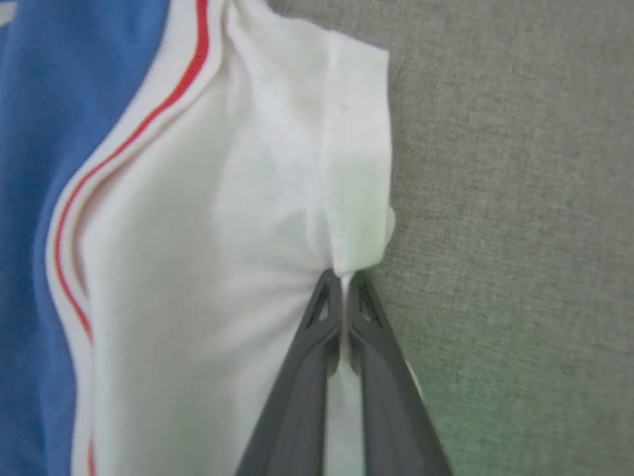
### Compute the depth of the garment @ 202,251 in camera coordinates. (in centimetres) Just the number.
9.6

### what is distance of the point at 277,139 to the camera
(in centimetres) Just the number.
9.7

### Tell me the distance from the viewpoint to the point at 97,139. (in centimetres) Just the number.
10.0

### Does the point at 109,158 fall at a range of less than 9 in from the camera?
Yes.

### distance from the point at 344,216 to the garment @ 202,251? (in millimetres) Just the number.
42

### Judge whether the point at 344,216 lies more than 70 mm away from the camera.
Yes.

